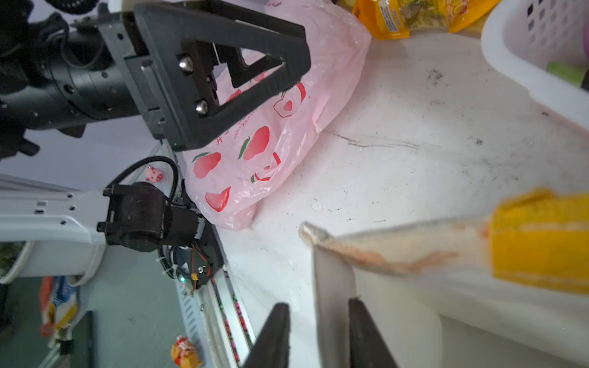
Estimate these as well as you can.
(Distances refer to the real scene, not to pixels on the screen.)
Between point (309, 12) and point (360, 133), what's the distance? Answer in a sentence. Measured in 3D, the distance from point (309, 12) to point (360, 133) is 20.8 centimeters.
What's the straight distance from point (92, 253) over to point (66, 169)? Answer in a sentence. Measured in 3D, the distance from point (92, 253) to point (66, 169) is 19.8 centimeters.
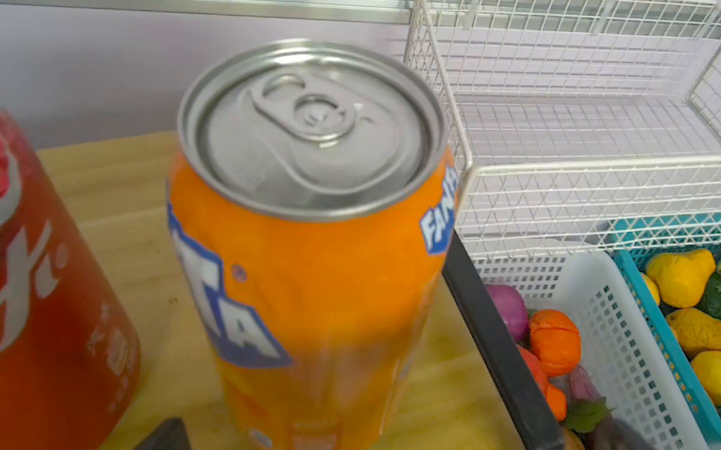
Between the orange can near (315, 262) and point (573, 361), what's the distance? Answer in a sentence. Measured in 3D, the distance from the orange can near (315, 262) to point (573, 361) is 50.5 centimeters.
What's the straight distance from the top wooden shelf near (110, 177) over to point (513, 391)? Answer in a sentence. Measured in 3D, the distance from the top wooden shelf near (110, 177) to point (513, 391) is 20.4 centimeters.
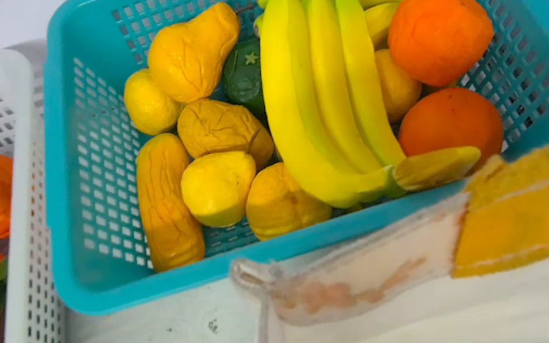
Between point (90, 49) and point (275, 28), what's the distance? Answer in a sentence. Measured in 3D, the distance from point (90, 49) to point (275, 28) is 18.0 centimeters.
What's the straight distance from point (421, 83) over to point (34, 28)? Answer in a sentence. Measured in 3D, the distance from point (421, 83) to point (34, 28) is 34.1 centimeters.
